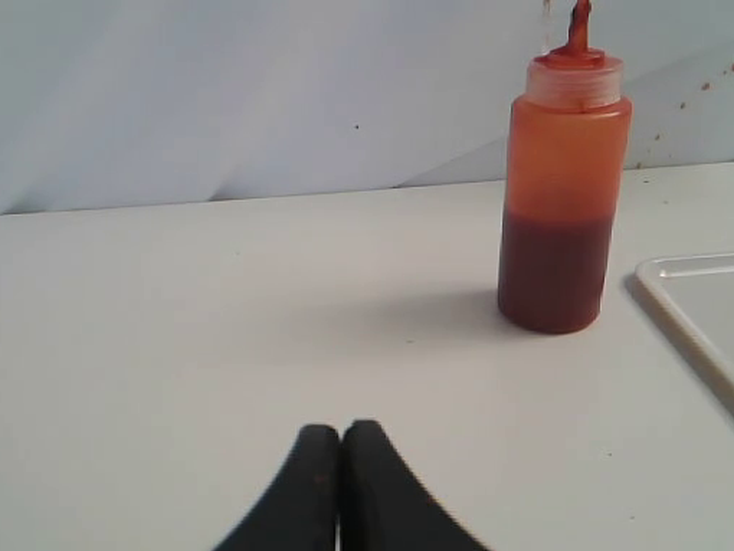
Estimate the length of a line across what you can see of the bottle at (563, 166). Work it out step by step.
Actual span ≈ 6.6 cm
Edge pixels: (507, 158), (621, 175)
Span in pixels = √((621 − 507)² + (175 − 158)²) = 115 px
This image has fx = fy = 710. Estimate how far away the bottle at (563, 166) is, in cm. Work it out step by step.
Distance from the camera = focal length × actual span ÷ span in pixels = 710 × 6.6 ÷ 115 = 40.7 cm
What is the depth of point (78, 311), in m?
0.517
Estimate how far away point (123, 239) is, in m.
0.614
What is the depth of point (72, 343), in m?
0.481
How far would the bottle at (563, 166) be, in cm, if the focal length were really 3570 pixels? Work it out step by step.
Distance from the camera = focal length × actual span ÷ span in pixels = 3570 × 6.6 ÷ 115 = 204.9 cm
